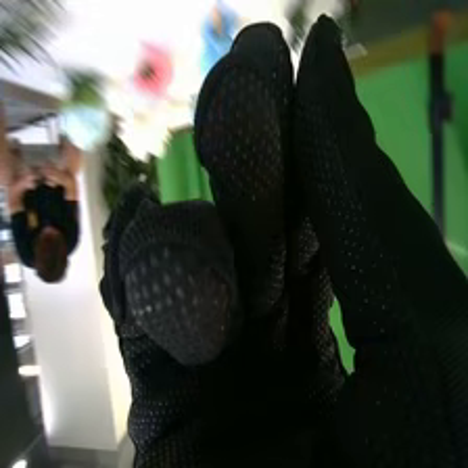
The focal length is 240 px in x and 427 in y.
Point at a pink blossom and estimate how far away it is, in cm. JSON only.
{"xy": [155, 67], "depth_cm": 23.7}
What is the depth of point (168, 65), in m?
0.243
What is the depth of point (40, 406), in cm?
339.5
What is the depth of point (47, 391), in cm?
322.9
